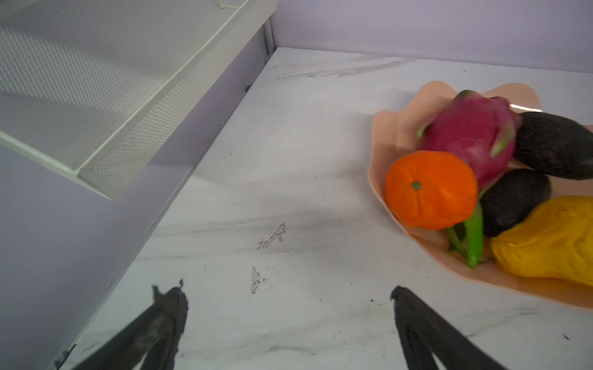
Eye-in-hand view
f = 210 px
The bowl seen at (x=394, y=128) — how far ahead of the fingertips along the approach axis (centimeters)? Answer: 23.2 cm
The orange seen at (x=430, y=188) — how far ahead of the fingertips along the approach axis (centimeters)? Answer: 9.0 cm
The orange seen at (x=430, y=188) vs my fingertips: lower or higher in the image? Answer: higher
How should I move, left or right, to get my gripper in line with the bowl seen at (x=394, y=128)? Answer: right
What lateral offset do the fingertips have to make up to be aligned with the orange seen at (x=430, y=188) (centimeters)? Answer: right by 11.4 cm
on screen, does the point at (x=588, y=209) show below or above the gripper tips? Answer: above
